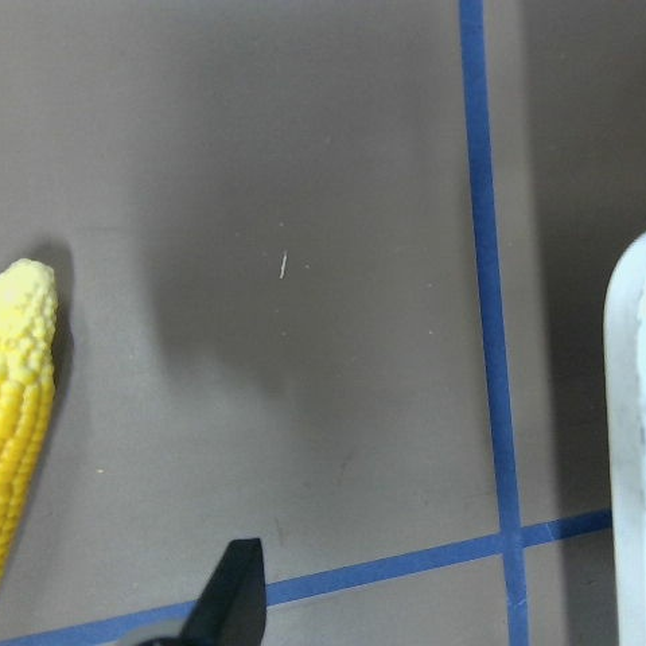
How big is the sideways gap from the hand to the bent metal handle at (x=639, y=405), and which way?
3.7 centimetres to the right
